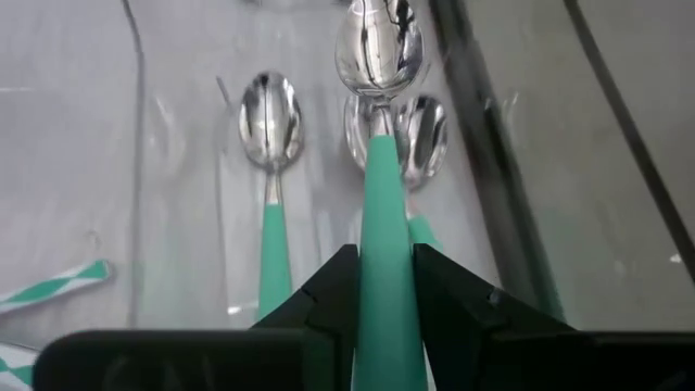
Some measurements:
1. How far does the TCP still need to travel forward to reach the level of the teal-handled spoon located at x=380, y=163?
1.8 cm.
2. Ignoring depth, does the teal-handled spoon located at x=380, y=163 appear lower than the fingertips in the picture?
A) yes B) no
B
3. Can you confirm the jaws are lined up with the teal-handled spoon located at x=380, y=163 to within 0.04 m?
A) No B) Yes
B
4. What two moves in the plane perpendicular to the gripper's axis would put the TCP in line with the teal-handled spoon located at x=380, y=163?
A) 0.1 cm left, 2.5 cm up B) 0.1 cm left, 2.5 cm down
A
